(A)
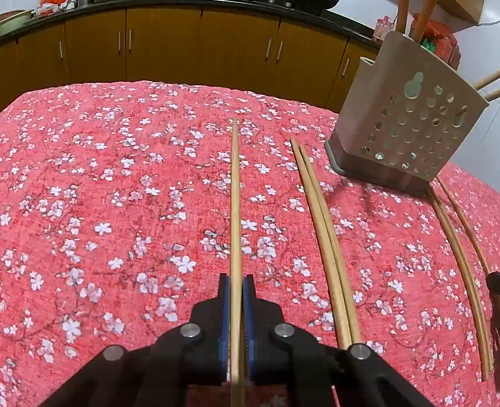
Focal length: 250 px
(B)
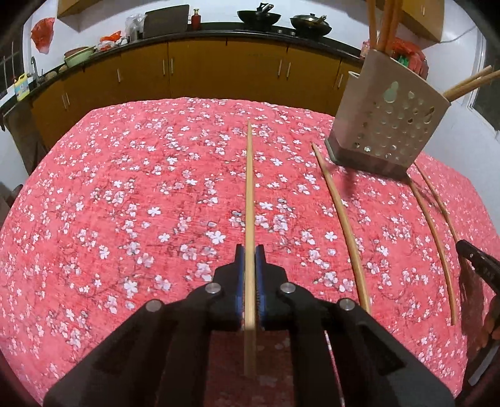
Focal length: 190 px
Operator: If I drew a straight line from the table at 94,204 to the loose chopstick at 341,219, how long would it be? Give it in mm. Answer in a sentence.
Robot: It comes to 231 millimetres.
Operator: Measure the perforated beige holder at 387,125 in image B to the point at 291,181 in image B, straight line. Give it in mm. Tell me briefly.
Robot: ~132 millimetres
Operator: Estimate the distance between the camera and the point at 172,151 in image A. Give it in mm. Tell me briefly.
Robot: Somewhere near 196 millimetres.
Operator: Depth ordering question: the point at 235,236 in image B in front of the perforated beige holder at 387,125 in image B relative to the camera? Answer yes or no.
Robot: Yes
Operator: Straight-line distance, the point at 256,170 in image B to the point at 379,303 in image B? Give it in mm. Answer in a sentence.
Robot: That's roughly 164 millimetres.
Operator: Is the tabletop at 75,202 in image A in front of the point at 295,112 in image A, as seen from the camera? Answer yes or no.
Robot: Yes
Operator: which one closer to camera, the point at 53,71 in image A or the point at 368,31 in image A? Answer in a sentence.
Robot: The point at 53,71 in image A is nearer the lens.
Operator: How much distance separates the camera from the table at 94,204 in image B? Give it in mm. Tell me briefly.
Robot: 139 millimetres.
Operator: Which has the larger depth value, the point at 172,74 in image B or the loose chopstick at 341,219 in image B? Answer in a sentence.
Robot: The point at 172,74 in image B lies farther out.
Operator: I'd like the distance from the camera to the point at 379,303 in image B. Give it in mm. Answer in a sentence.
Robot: I'd estimate 110 millimetres.
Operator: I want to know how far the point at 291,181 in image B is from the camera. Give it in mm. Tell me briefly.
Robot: 182 millimetres, roughly.
